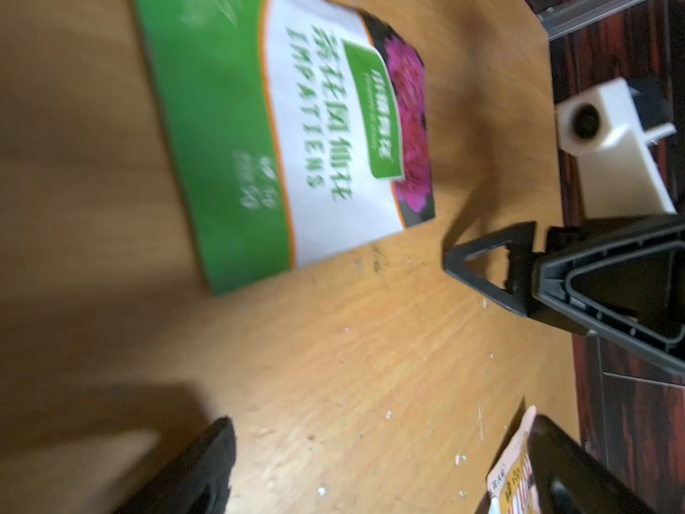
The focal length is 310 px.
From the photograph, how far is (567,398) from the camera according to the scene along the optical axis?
473 mm

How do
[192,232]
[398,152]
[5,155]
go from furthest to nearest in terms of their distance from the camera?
[398,152] → [192,232] → [5,155]

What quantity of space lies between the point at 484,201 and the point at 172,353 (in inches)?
9.93

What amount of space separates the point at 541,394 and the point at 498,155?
0.941 feet

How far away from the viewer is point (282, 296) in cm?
12.5

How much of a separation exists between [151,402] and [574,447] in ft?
0.37

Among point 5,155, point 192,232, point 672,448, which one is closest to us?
point 5,155

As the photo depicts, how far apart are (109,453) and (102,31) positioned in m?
0.10

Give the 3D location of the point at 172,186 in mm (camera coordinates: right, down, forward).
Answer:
(-50, -20, 101)

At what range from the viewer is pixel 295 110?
12.3 cm

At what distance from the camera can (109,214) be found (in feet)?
0.29

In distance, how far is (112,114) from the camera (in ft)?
0.30

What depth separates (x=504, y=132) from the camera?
308mm

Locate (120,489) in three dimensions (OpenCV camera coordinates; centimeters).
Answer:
(-5.8, 5.7, 9.0)

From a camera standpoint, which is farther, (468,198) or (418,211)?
(468,198)

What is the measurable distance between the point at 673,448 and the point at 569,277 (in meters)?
0.64

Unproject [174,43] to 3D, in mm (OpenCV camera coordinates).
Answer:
(-49, -60, 99)

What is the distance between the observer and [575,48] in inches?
19.10

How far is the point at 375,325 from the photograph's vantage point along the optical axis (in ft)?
0.53

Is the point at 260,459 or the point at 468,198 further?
the point at 468,198

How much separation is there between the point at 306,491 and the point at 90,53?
5.98 inches

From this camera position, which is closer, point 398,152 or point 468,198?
point 398,152

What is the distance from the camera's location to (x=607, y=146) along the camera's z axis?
0.15m
